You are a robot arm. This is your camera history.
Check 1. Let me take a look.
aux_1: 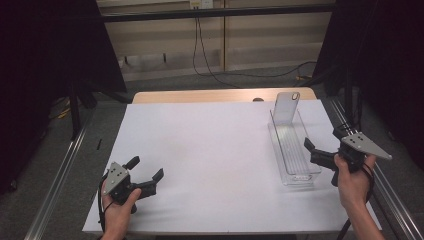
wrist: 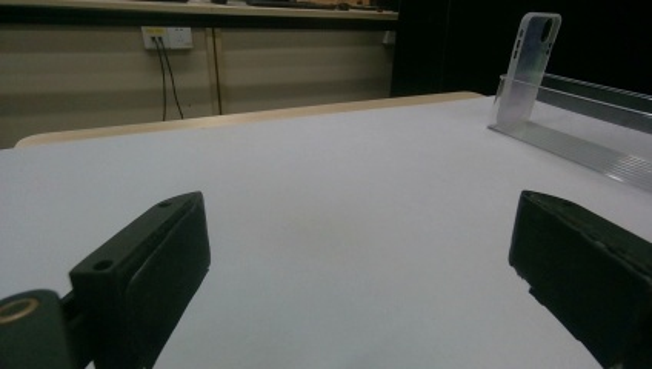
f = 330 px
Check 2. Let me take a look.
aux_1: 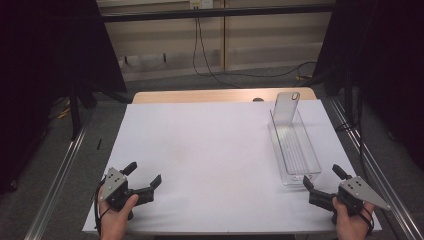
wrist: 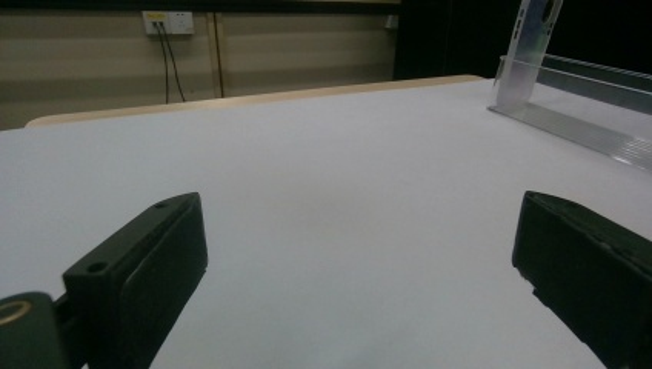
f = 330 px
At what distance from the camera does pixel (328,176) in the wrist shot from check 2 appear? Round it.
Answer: 0.30 m
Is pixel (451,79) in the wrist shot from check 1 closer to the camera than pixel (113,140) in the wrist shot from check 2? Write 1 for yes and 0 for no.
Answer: 0
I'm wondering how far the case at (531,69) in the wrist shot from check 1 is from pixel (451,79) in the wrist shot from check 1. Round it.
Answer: 0.95 m
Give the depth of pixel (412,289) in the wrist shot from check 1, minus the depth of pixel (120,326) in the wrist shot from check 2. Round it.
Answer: 0.15 m
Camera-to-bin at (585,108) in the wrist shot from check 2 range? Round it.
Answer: 0.37 m
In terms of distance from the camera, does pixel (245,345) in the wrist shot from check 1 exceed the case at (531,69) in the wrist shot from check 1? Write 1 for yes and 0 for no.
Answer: 0
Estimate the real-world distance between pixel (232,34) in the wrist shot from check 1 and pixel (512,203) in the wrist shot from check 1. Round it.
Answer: 1.38 m
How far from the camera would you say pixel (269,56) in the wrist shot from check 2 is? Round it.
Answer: 1.53 m
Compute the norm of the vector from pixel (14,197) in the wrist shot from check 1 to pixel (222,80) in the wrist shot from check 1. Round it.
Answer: 1.30 m
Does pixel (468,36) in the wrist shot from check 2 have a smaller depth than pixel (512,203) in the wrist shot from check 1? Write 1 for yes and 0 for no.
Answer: 0
